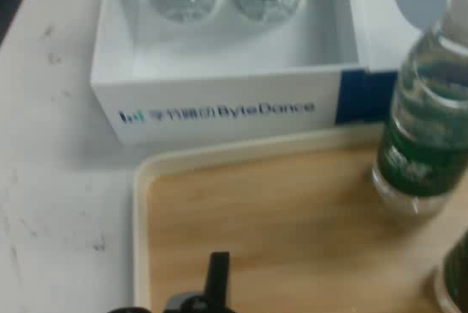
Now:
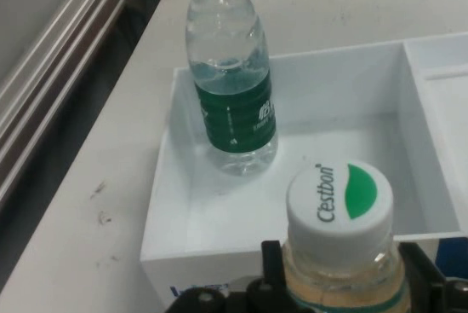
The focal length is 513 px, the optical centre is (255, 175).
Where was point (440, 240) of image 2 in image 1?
[342, 73]
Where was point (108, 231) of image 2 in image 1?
[59, 70]
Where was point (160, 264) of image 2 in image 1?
[109, 89]
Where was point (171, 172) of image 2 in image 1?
[116, 13]
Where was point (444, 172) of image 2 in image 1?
[354, 16]
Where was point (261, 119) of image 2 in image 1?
out of view
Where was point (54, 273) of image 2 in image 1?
[12, 105]
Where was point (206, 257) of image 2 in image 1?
[149, 83]
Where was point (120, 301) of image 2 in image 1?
[75, 129]
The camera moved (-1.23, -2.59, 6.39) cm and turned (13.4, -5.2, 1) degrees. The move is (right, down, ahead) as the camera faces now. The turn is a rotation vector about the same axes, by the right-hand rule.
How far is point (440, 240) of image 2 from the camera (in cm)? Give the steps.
In image 1: (342, 73)
Lens distortion: small
Corrected for the turn = (342, 73) rotated by (-13.4, 5.2, -1) degrees = (388, 192)
Shift in x = 388 - 440 = -52 px
Pixels from centre = 388 - 255 = 133 px
Depth = (focal length × move right - pixels from centre × move ahead) / shift = (513 × (-1.23) - 133 × 6.39) / (-52) = (-630.99 - 849.87) / (-52) = -1480.86 / (-52) = 28.5 cm
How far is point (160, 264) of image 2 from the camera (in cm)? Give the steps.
In image 1: (109, 89)
Lens distortion: small
Corrected for the turn = (109, 89) rotated by (-13.4, 5.2, -1) degrees = (159, 213)
Shift in y = 213 - 264 = -51 px
Pixels from centre = 213 - 175 = 38 px
Depth = (focal length × move down - pixels from centre × move ahead) / shift = (513 × (-2.59) - 38 × 6.39) / (-51) = (-1328.67 - 242.82) / (-51) = -1571.49 / (-51) = 30.8 cm
